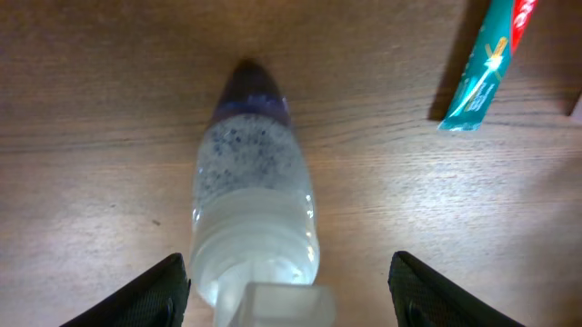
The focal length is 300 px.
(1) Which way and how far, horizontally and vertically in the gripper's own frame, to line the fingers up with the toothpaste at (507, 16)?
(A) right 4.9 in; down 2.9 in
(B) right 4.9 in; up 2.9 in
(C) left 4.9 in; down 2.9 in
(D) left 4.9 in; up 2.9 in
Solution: B
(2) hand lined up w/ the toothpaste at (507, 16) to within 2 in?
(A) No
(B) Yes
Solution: A
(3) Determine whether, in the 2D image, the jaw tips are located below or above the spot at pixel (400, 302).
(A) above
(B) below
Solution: A
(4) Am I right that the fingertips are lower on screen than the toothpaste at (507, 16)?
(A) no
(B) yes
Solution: B
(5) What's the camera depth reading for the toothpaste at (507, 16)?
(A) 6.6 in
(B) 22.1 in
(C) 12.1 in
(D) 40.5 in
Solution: A
